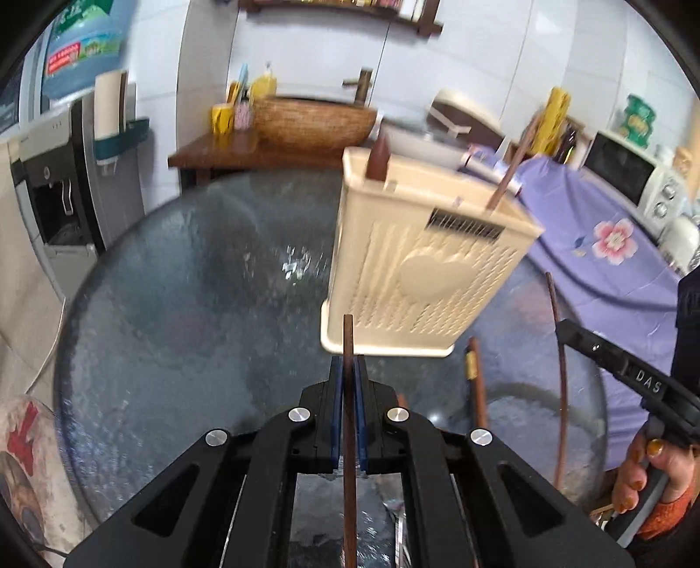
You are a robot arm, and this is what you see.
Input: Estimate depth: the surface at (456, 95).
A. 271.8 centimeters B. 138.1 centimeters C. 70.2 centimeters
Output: C
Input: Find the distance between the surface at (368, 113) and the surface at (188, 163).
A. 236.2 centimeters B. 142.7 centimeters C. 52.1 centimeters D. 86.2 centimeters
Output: C
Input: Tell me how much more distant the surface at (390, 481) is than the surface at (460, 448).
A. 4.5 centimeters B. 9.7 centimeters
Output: B
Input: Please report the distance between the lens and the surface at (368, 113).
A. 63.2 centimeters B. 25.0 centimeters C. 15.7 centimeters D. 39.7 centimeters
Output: A
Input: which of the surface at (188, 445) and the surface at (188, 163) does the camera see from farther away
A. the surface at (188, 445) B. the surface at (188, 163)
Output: B
